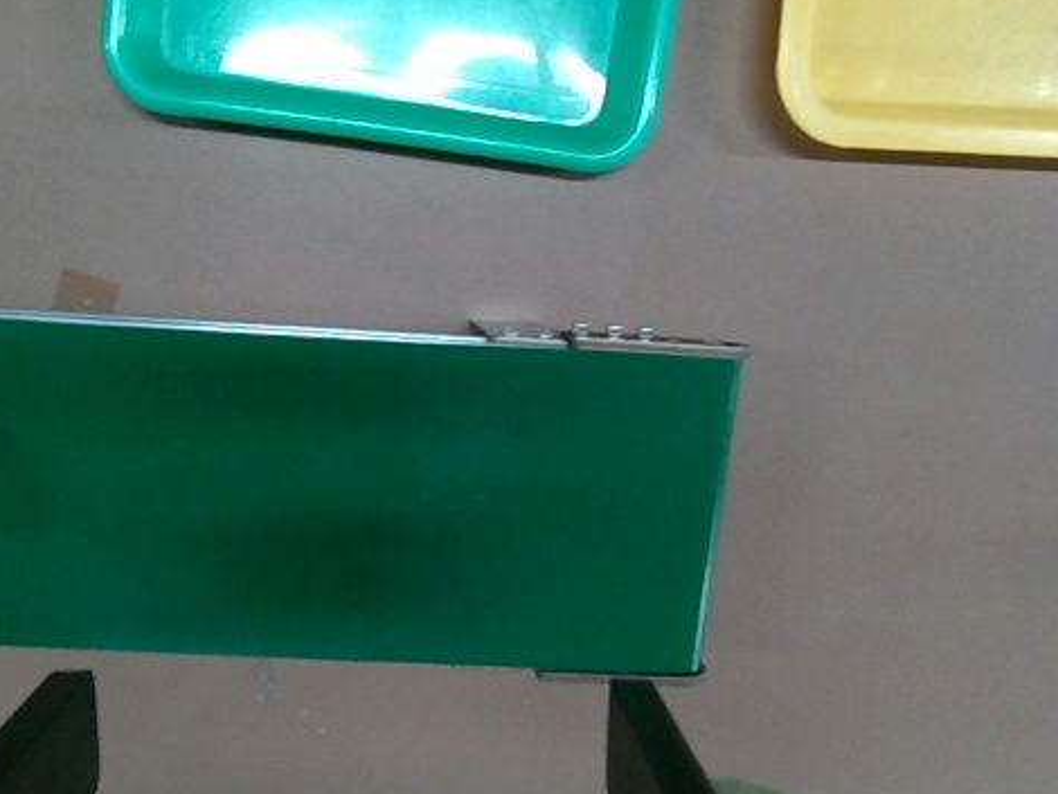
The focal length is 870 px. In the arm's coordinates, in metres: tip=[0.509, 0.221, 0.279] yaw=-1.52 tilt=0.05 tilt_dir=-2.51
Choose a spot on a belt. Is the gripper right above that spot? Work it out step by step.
Belt: pixel (365, 493)
Spot straight below the gripper: (373, 444)
Offset right in the picture ~ -0.004 m
Offset up in the picture ~ -0.022 m
Picture right, in the arm's axes = (cos(yaw), sin(yaw)) = (cos(-1.52), sin(-1.52)) = (0.051, -0.999)
Picture up, in the arm's axes = (-sin(yaw), cos(yaw)) = (0.999, 0.051)
Move = offset right * picture right + offset up * picture up = -0.004 * (0.051, -0.999) + (-0.022) * (0.999, 0.051) = (-0.022, 0.003) m
Target = tip + move = (0.509, 0.221) + (-0.022, 0.003) = (0.487, 0.224) m
Length of the move = sqrt((-0.022)**2 + 0.003**2) = 0.022 m
Lined up (within 0.02 m)? 0.022 >= 0.02, so no
